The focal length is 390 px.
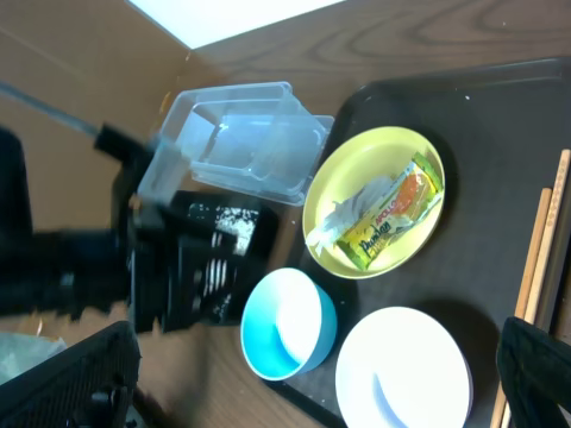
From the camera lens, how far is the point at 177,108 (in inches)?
27.66

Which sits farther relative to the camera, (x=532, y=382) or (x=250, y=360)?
(x=250, y=360)

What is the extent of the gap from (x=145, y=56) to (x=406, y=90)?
2.464ft

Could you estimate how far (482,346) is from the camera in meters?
0.314

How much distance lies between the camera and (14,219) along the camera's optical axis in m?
0.229

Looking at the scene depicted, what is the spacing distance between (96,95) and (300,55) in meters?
0.534

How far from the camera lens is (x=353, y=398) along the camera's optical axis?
1.121 ft

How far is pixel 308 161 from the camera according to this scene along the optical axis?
53.4 cm

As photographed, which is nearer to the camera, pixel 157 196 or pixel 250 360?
pixel 157 196

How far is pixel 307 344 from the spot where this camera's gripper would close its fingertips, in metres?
0.363

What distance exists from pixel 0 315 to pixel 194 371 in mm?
350

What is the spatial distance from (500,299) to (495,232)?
2.39 inches

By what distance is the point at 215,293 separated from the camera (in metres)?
0.296

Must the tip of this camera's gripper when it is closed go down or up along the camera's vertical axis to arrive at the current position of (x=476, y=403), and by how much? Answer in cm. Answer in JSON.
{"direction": "down", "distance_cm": 12.0}

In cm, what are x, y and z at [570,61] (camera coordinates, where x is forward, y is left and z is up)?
(33.6, -26.3, 14.1)

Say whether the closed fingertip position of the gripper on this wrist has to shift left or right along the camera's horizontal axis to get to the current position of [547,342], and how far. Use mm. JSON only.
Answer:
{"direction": "right", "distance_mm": 48}

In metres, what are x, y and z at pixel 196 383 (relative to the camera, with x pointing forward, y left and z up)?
(0.547, 0.122, -0.236)

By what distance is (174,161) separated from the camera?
10.68 inches

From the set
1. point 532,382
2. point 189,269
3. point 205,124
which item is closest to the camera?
point 532,382

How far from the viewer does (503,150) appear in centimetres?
36.0

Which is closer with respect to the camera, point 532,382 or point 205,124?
point 532,382

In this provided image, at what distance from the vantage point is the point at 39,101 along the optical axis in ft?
2.846

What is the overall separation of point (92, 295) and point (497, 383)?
0.313 m

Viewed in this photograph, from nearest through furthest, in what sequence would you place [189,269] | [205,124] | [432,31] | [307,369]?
[189,269] < [307,369] < [432,31] < [205,124]

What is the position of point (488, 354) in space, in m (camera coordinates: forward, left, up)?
(0.309, -0.169, -0.117)

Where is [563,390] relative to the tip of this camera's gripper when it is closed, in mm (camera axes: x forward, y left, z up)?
(-28, -45, 2)

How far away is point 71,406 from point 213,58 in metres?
0.950
